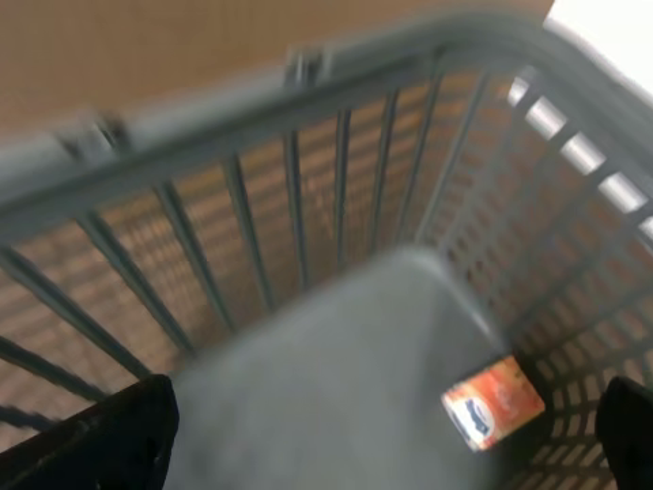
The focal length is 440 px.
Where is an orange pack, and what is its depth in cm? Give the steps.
Pixel: (493, 400)
Endpoints: (456, 427), (529, 380)
Size in pixels = √((529 − 456)² + (427 − 380)²) = 87 px
Physical size ≈ 8.1 cm
Distance from the camera = focal length × physical size / size in pixels = 440 × 8.1 / 87 = 41.0 cm
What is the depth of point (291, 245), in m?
0.363
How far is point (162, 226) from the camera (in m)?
0.270
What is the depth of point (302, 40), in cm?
40.1
